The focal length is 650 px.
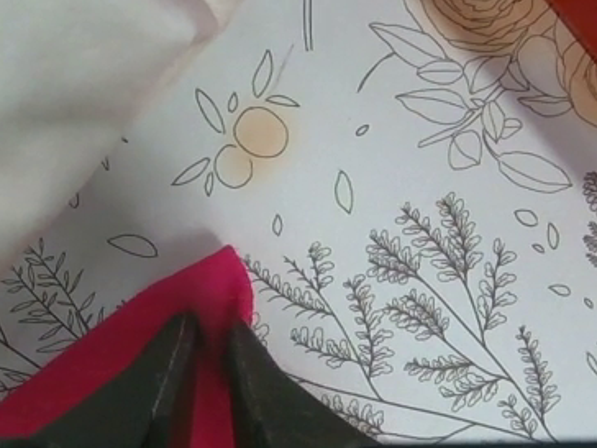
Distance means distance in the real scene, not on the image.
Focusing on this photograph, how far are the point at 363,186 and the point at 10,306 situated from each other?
0.09 m

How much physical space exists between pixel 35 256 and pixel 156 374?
2.18 inches

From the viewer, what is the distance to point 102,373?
0.15 metres

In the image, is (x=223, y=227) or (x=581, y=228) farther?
(x=581, y=228)

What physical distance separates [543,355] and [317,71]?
0.09 m

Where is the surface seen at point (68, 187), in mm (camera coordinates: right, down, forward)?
(-38, -6, 103)

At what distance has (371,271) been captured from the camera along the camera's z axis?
159 mm

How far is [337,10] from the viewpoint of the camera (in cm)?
14.9

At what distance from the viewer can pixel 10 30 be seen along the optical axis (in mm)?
89

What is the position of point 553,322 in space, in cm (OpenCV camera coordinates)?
(6.4, 2.5, 17.2)

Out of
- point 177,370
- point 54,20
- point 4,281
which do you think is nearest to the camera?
point 54,20

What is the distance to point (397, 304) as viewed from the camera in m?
0.16

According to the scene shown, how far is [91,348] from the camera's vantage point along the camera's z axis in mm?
145

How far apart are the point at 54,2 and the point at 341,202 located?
0.278 feet

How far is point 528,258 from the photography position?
0.17 m

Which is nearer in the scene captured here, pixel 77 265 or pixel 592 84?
pixel 77 265

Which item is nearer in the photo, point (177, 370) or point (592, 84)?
point (177, 370)

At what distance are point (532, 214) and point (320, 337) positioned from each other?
60 millimetres

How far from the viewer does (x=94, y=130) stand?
0.322ft

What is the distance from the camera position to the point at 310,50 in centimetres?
14.9

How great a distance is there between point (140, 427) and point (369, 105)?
98mm

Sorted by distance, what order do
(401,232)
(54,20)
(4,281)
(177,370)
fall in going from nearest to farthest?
(54,20) → (177,370) → (4,281) → (401,232)

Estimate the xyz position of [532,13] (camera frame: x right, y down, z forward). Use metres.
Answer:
(0.054, -0.049, 0.160)
